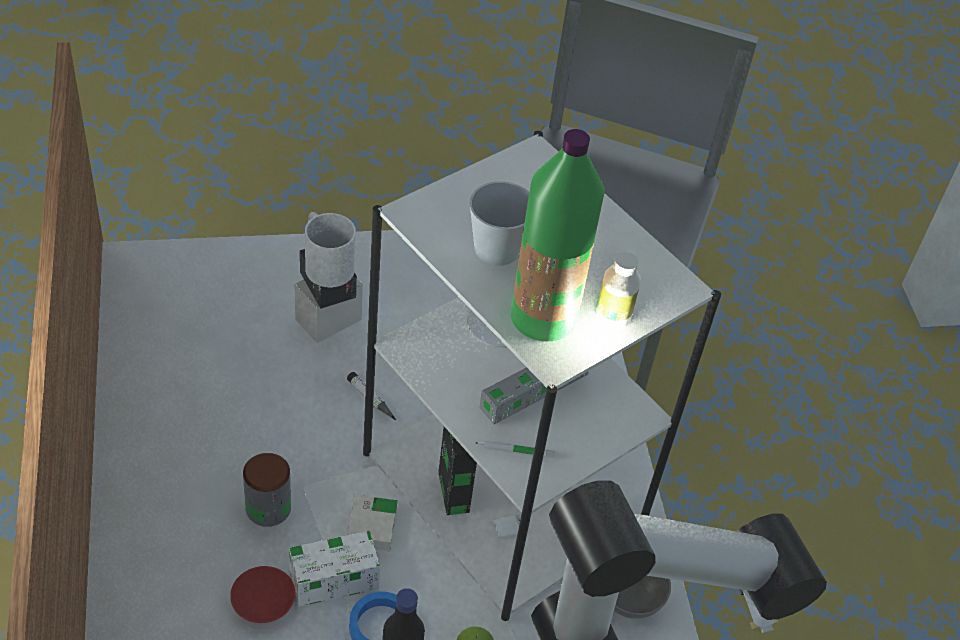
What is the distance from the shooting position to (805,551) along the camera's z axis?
74.47 inches

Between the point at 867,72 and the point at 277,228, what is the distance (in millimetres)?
1919

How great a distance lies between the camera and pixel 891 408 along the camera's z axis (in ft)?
11.199

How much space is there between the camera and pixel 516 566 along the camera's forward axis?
2.051m

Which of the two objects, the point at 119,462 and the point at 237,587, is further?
the point at 119,462

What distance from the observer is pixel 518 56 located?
164.82 inches

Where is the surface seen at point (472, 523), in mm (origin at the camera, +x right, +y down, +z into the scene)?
(-12, 334, 2279)

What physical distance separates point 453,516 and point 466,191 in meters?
0.602

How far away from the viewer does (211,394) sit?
2416 millimetres

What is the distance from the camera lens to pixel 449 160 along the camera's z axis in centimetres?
385.9

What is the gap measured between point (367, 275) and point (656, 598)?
0.836m

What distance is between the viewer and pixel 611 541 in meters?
1.688

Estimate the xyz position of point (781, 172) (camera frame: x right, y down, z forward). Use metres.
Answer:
(0.858, -0.420, 3.947)

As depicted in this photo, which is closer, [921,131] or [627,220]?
[627,220]

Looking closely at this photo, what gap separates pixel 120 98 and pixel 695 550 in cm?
265.0

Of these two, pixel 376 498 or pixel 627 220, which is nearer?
pixel 627 220

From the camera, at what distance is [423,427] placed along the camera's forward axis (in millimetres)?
2397
